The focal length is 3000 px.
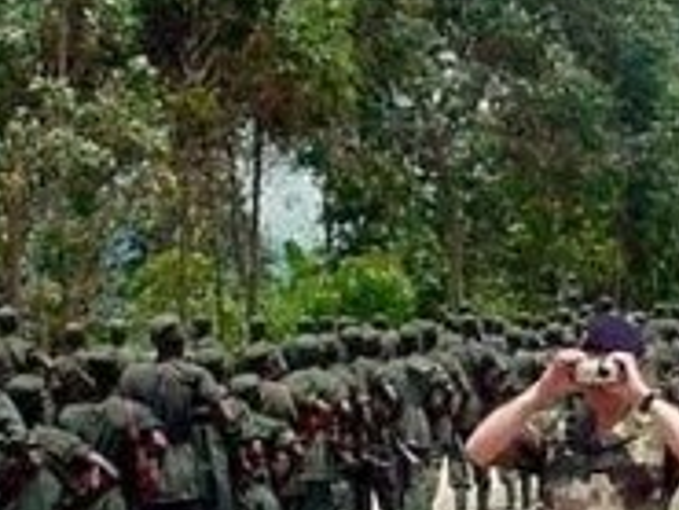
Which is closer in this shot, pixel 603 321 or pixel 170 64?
pixel 603 321

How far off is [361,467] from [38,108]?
6.69 meters

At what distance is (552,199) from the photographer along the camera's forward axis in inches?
494

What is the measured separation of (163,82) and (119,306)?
2808mm

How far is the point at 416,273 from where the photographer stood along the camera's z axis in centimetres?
1527

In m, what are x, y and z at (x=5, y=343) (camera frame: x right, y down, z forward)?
(-1.50, 0.40, 13.66)

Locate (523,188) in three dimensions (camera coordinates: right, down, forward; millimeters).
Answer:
(766, -277, 12530)

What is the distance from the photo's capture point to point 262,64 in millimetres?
12139

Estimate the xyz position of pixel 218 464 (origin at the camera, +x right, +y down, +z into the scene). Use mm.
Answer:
(-582, 1008, 14496)

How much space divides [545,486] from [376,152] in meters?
5.07

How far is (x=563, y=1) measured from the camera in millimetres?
11871

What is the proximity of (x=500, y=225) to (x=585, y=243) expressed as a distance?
0.51 m

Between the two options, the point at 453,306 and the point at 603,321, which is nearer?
the point at 603,321

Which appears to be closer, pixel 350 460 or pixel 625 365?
pixel 625 365

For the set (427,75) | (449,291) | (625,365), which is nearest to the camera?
(625,365)

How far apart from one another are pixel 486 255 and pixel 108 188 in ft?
8.15

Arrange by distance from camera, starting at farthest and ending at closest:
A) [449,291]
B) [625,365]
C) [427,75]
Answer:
1. [449,291]
2. [427,75]
3. [625,365]

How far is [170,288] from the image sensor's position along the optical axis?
14673 millimetres

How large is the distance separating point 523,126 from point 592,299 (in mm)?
2784

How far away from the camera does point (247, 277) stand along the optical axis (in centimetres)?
1566

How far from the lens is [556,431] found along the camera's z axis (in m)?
7.06

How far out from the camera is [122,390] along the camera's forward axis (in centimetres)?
1381

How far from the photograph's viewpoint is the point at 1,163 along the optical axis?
11.7 m
